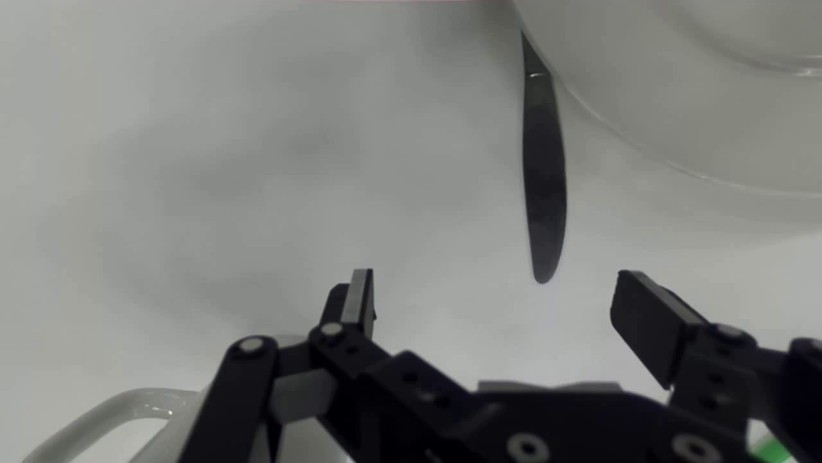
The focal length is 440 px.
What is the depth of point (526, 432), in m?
0.07
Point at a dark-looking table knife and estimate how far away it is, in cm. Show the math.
Location: (544, 173)
Opposite edges: (522, 158), (564, 156)
Size in the image = sqrt((564 - 522)^2 + (158 - 156)^2) = 42 px
True size: about 1.7 cm
Distance from the camera = focal length * true size / size in the image = 440 * 1.7 / 42 = 17.8 cm
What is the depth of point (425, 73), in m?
0.18
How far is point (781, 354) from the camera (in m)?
0.11
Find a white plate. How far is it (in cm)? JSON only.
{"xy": [719, 116], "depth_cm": 15.5}
